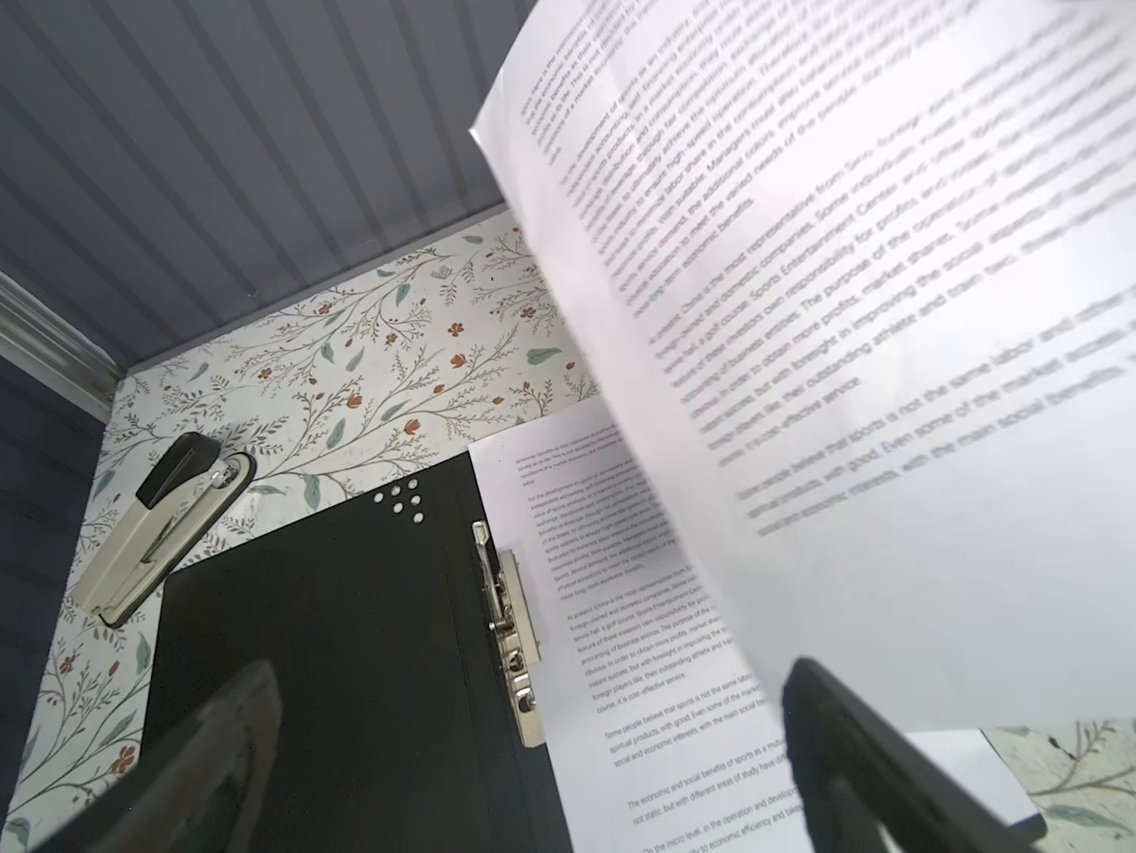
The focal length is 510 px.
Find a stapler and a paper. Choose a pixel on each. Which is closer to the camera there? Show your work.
Stapler: at (191, 487), depth ≈ 42.9 cm
Paper: at (879, 183), depth ≈ 14.8 cm
Depths: 14.8 < 42.9
Answer: paper
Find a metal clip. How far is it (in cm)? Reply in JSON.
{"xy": [510, 623], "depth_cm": 33.6}
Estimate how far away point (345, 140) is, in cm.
54.3
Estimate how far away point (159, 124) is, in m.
0.48
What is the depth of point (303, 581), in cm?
39.5
